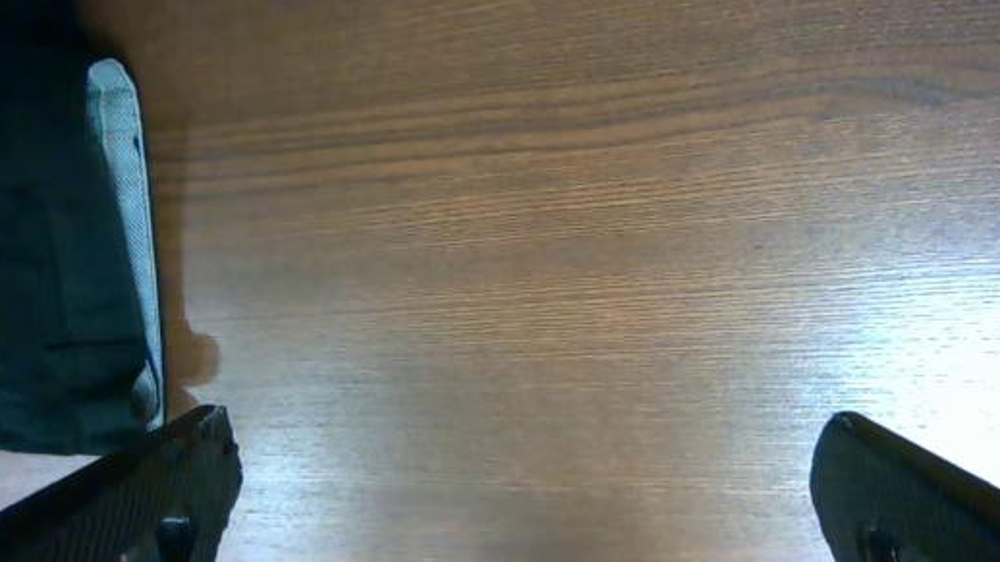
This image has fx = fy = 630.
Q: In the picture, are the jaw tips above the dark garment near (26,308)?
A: No.
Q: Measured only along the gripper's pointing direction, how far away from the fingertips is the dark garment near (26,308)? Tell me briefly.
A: The dark garment near (26,308): 21.9 cm.
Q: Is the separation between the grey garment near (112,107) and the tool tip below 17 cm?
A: No.
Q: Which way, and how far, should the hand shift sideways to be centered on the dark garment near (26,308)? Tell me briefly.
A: Around 28.0 cm left.
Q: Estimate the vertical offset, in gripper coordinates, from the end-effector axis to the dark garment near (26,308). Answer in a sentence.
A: Go 12.1 cm down.
